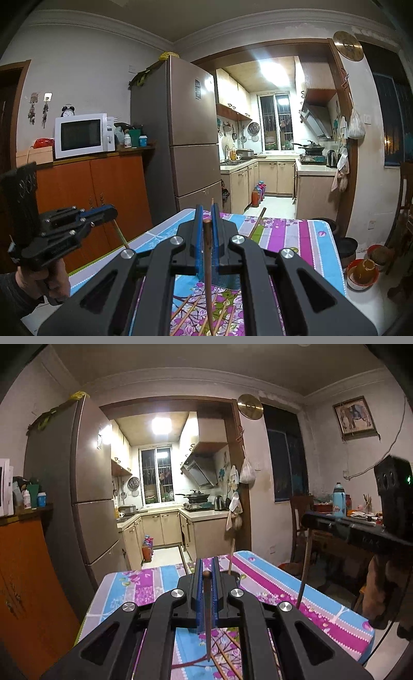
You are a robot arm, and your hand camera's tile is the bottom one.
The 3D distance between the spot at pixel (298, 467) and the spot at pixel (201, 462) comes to 1.47 metres.
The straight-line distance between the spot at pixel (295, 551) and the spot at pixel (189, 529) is 1.45 metres.
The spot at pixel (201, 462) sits 2.33 metres from the camera.
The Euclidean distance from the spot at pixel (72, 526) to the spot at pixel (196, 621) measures 0.93 metres.
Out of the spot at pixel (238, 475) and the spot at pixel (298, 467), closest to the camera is the spot at pixel (238, 475).
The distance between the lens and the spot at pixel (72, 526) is 0.65 metres.
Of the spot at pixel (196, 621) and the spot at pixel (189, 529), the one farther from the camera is the spot at pixel (189, 529).
